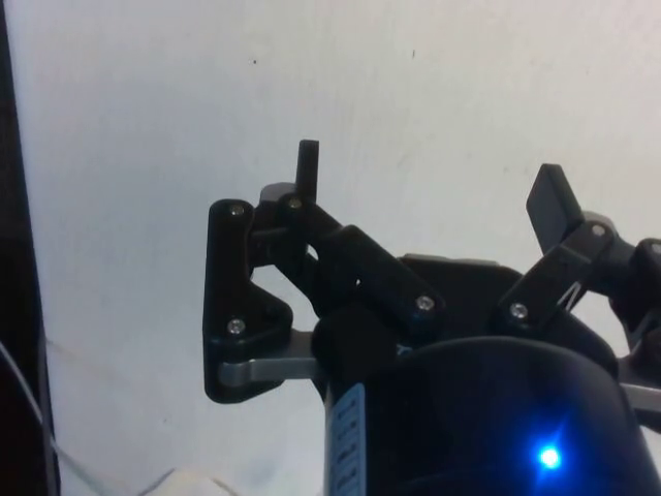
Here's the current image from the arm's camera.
[INFO] camera depth of pixel <597, 175>: 50.6 cm
[INFO] depth to pixel <128, 112>: 48.8 cm
[INFO] direct distance pixel <266, 402>–pixel <219, 76>: 34.6 cm
